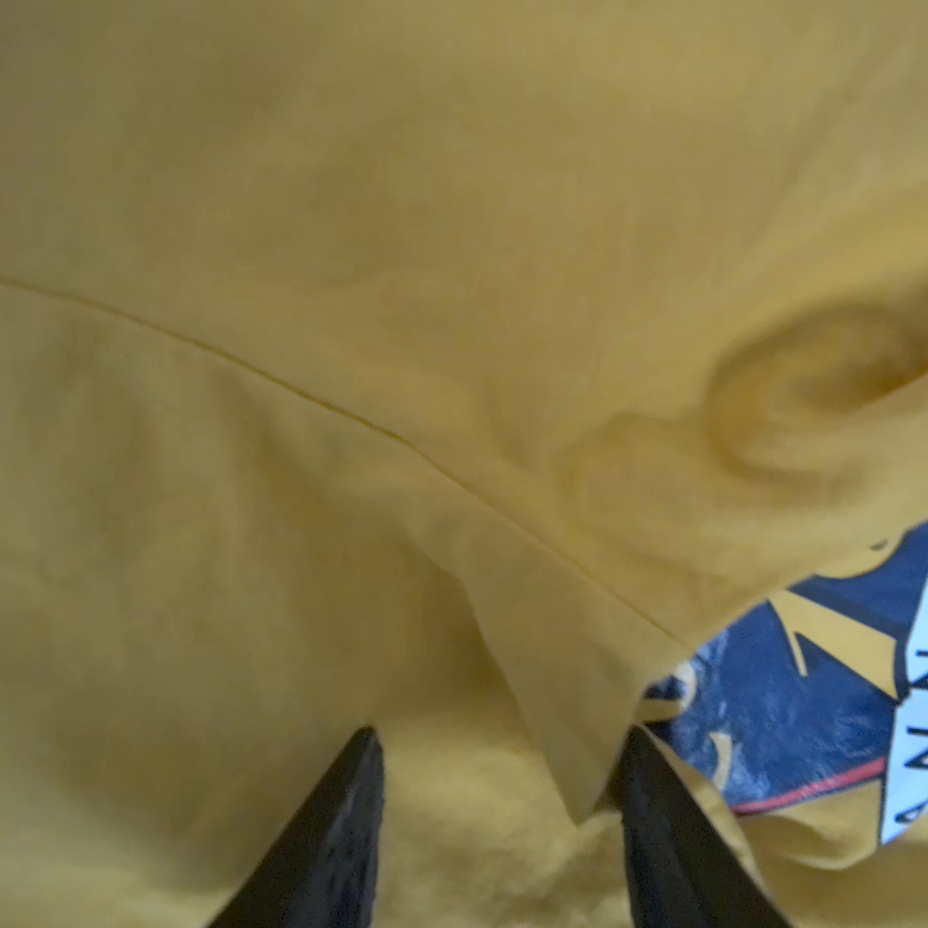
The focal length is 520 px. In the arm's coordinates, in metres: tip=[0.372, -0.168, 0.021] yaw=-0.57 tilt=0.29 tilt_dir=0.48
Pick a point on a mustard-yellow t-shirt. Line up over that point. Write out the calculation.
Mustard-yellow t-shirt: at (334, 365)
Going straight down, the gripper lands at: (487, 728)
Error right in the image ≈ -0.025 m
Error up in the image ≈ 0.066 m
Image right, in the arm's axes = (cos(yaw), sin(yaw)) = (cos(-0.57), sin(-0.57)) = (0.842, -0.540)
Image up, in the arm's axes = (-sin(yaw), cos(yaw)) = (0.540, 0.842)
Move = error right * image right + error up * image up = -0.025 * (0.842, -0.540) + 0.066 * (0.540, 0.842) = (0.015, 0.069) m
Goal = tip + move = (0.372, -0.168) + (0.015, 0.069) = (0.387, -0.099) m
Length of the move = sqrt(0.015^2 + 0.069^2) = 0.071 m
Lined up before the move (within 0.02 m)? 0.071 >= 0.02, so no
